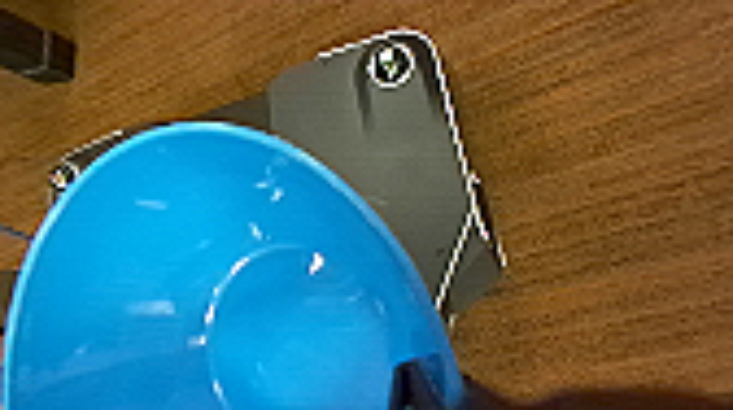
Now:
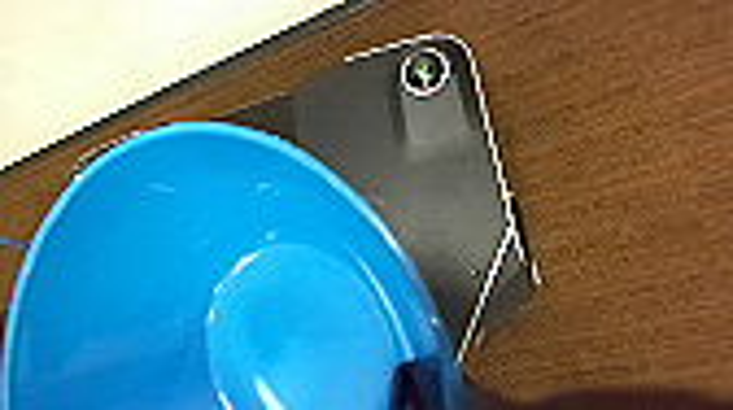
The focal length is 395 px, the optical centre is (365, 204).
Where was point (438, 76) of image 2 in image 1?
[404, 69]
